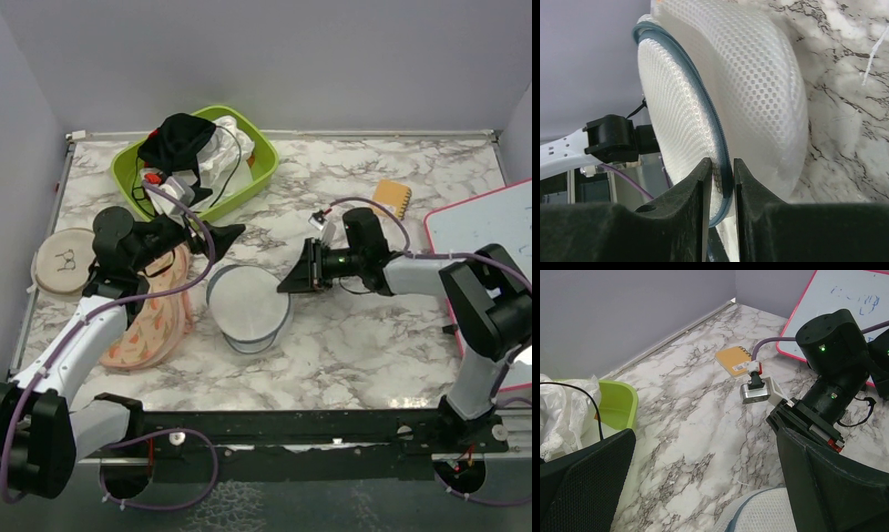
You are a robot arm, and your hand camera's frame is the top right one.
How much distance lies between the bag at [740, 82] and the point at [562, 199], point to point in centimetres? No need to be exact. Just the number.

230

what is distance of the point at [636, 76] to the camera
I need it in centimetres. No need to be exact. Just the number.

72

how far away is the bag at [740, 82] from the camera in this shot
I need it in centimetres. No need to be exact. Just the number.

15

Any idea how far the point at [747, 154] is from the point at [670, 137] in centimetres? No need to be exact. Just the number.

7

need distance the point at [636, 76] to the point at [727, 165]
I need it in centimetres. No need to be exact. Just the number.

66

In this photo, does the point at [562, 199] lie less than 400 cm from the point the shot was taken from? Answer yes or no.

Yes

